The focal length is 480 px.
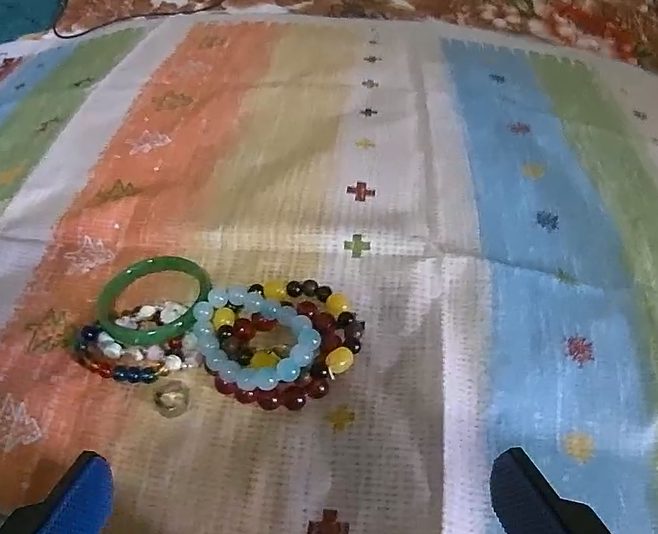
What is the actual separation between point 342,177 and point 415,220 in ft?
0.217

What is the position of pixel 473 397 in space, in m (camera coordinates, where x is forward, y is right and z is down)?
(0.241, 0.078, 0.068)

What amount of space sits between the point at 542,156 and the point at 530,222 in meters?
0.097

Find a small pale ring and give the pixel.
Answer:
[170, 400]

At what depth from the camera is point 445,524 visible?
0.193 metres

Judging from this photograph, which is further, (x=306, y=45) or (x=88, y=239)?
(x=306, y=45)

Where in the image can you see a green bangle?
[153,303]

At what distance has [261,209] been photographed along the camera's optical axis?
0.333m

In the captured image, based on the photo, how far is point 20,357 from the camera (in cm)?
25.4

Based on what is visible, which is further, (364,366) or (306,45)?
(306,45)

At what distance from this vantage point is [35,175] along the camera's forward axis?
374mm

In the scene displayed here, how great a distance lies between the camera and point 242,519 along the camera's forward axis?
0.663ft

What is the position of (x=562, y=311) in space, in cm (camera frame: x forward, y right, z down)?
(27.6, 14.8, 2.5)

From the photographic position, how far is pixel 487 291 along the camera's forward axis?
28.2 cm

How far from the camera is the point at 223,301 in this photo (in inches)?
10.52

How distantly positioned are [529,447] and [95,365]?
25.2 centimetres

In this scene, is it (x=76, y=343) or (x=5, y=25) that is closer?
(x=76, y=343)

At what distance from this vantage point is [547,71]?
20.22 inches

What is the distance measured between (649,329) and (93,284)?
0.380m
